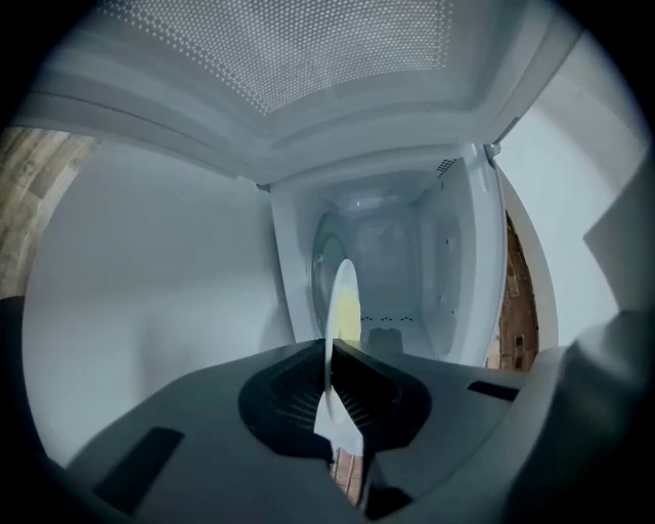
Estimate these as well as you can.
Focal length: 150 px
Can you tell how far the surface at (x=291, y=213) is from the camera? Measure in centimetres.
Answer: 16.4 cm
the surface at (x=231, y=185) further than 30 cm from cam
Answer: no
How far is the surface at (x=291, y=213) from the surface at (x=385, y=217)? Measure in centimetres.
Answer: 27.6 cm
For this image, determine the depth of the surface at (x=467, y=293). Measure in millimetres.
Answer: 128 mm
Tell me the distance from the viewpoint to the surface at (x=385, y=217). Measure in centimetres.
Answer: 36.2 cm
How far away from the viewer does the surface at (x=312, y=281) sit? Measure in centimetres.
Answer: 18.8 cm
